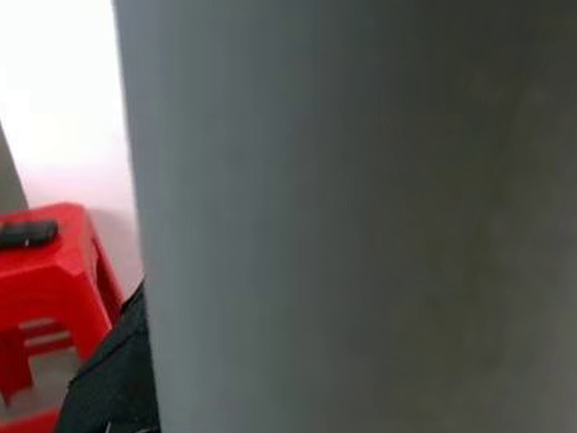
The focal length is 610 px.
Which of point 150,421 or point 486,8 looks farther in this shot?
point 150,421

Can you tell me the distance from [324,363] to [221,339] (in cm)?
1.1

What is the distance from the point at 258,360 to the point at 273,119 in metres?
0.024

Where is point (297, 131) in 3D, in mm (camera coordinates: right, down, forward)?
(1, -7, 53)

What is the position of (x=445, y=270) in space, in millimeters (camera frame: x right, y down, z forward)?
(14, 5, 55)

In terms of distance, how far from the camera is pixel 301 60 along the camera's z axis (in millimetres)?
51

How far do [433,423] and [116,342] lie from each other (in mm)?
42

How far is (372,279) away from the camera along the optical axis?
56 millimetres

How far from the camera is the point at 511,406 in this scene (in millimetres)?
60

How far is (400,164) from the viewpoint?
52 mm

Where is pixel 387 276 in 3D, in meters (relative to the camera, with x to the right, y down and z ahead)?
(0.009, 0.005, 0.056)

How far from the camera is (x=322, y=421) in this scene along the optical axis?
0.204ft

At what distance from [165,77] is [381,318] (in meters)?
0.030

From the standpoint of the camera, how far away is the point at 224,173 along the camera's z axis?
0.184 feet

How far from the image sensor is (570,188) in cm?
5.2

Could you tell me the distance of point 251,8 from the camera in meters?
0.050

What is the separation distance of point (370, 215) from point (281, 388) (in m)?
0.021

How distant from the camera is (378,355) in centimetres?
5.9
